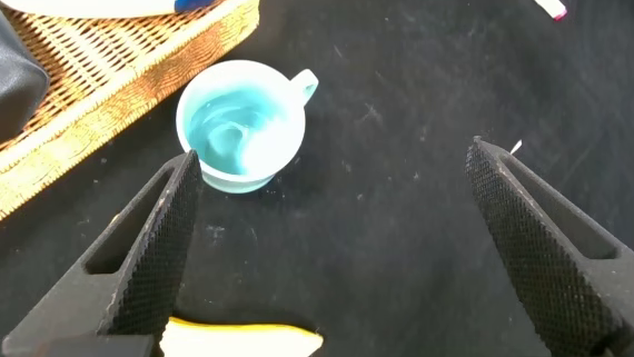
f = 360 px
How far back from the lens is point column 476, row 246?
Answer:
355 millimeters
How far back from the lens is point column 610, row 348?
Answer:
67 millimeters
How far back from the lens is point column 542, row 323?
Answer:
86 millimeters
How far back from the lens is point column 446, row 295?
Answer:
337 millimeters
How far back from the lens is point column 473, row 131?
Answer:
380 millimeters
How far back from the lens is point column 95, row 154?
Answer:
280 millimeters
